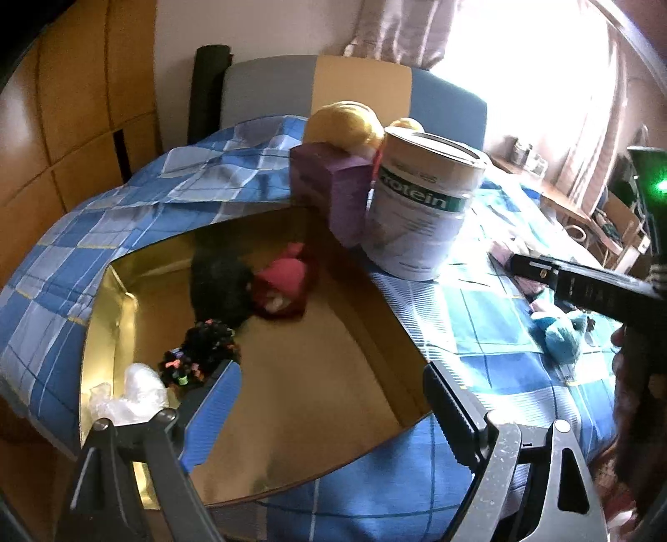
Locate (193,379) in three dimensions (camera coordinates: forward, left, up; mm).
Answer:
(184, 115, -74)

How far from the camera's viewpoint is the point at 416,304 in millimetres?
284

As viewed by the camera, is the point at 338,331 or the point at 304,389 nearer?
the point at 304,389

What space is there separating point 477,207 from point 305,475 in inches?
24.32

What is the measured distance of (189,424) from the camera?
0.064 m

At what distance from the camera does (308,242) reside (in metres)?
0.322

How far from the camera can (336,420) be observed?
0.615ft

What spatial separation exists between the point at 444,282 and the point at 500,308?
0.092 m

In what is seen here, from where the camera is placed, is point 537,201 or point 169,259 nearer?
point 169,259

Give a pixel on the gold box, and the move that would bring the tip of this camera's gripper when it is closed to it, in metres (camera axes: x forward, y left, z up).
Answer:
(317,375), offset (0.084, 0.011, -0.039)

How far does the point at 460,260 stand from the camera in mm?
356

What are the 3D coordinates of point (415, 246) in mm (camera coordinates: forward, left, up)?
(278, -96, 51)

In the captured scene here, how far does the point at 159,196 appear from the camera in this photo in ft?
1.431

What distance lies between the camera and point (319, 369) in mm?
219

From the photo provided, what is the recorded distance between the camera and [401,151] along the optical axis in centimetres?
22.3

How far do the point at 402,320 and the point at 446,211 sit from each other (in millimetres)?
125

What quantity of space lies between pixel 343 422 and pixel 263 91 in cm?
107.4

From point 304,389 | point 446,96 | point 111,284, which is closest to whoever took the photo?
point 304,389
